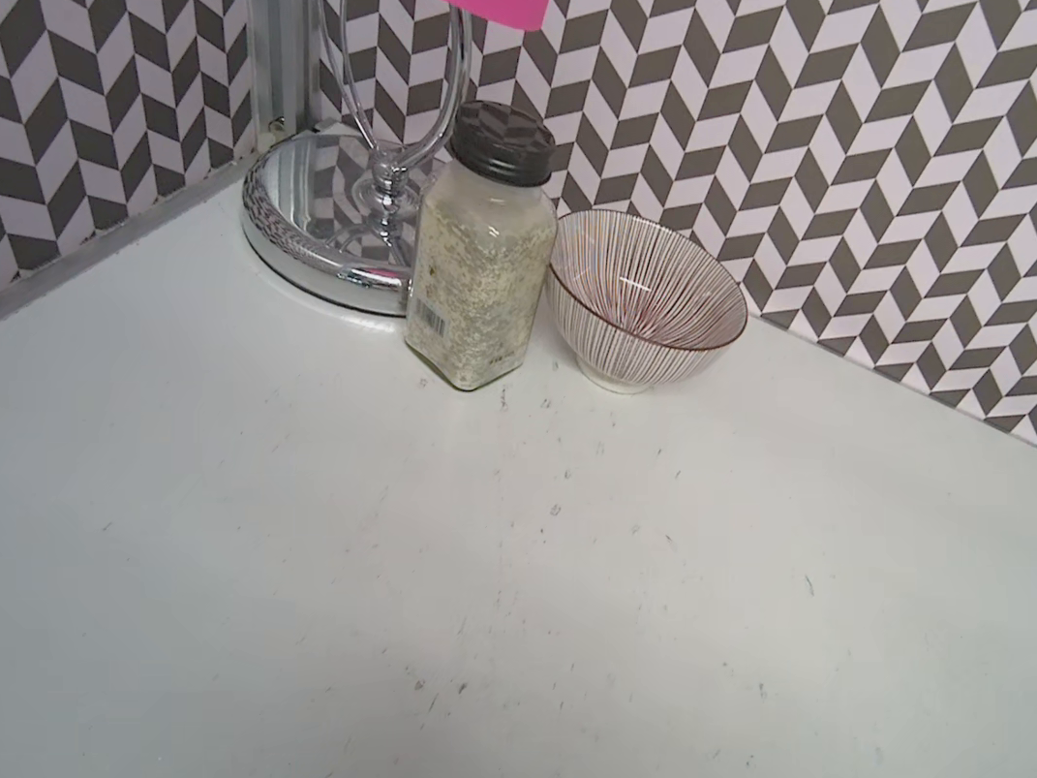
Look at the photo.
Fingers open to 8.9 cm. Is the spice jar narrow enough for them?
yes
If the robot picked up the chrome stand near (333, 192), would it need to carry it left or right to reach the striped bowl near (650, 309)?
right
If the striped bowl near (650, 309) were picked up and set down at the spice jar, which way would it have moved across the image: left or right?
left
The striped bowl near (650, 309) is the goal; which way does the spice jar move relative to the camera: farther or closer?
farther
